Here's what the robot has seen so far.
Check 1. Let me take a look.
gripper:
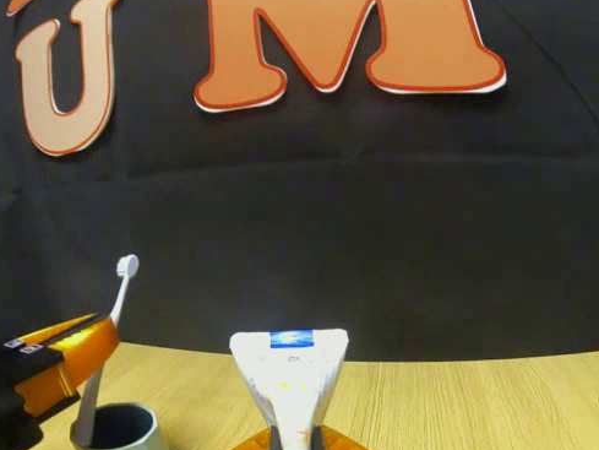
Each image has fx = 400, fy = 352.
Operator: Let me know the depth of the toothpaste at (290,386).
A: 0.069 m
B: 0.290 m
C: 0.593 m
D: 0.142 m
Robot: D
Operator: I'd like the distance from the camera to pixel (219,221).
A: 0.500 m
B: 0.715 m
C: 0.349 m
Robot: A
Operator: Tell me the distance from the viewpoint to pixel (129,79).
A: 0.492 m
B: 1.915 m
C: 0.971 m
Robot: A
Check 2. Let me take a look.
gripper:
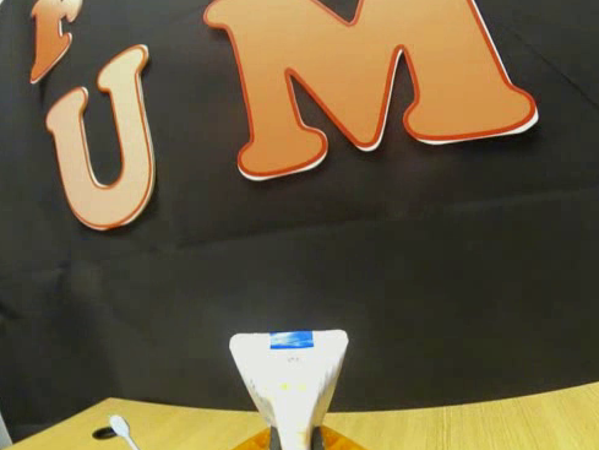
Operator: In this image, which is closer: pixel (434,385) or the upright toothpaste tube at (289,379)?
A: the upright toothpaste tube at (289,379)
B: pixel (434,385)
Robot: A
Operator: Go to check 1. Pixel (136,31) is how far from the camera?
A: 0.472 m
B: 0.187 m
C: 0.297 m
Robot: A
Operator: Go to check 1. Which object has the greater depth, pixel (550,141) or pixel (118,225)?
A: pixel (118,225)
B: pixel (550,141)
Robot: A
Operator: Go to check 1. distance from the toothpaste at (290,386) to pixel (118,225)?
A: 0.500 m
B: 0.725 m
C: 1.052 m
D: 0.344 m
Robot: A
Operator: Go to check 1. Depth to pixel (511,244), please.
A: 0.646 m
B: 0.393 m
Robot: B
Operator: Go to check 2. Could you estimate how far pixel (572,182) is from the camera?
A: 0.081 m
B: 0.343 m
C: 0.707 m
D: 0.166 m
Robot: B
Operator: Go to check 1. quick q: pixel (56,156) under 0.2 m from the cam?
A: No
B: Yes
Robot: A
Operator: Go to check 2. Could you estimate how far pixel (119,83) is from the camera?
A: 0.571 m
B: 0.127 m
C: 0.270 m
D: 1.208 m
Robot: A
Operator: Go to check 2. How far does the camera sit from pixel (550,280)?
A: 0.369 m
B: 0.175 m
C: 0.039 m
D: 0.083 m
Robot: A
